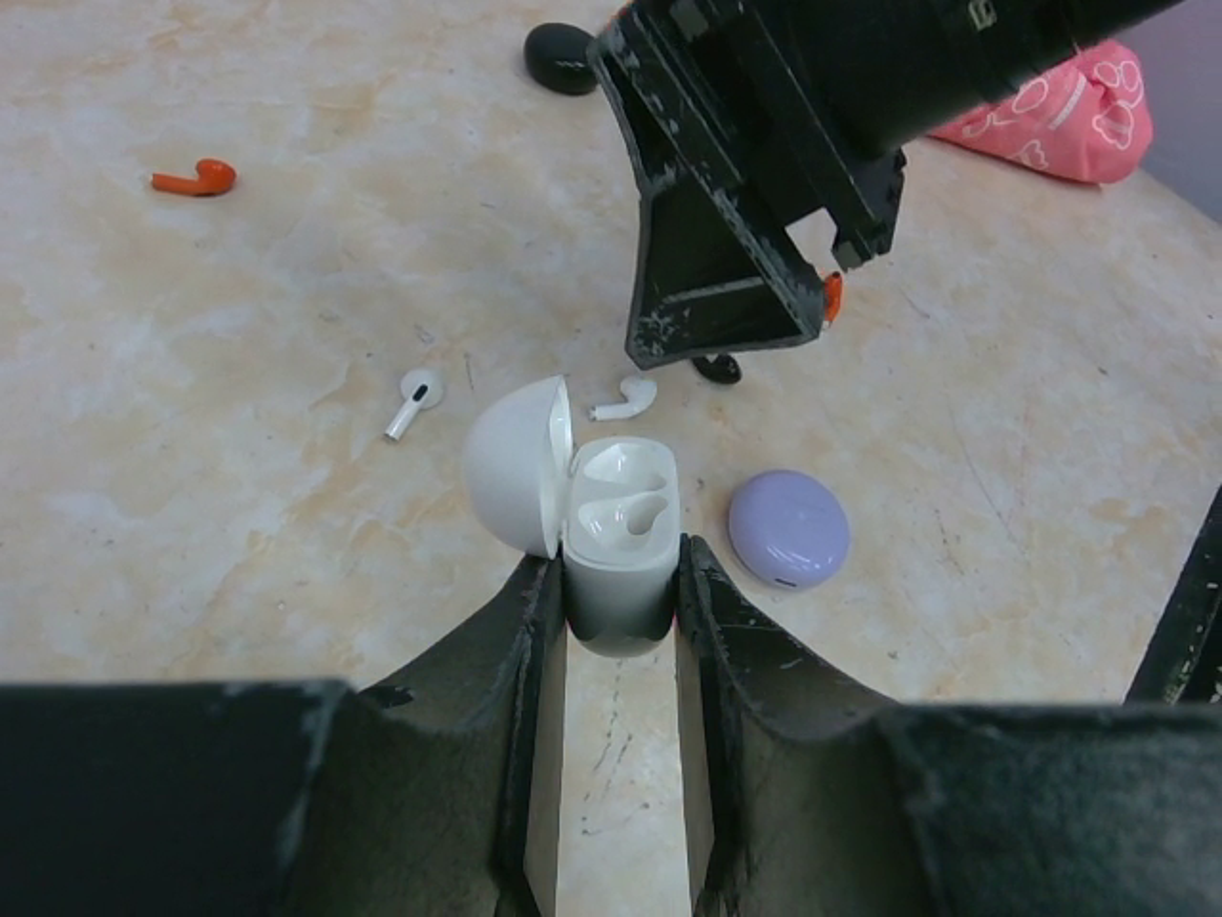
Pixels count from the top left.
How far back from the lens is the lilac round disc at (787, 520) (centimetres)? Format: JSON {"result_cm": 28.9}
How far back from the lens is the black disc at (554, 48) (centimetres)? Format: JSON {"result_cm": 42.4}
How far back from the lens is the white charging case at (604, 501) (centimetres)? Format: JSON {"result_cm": 13.0}
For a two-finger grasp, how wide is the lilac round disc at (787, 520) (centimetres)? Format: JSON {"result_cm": 4.8}
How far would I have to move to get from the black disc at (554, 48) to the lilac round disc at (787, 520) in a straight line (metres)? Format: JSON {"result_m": 0.309}
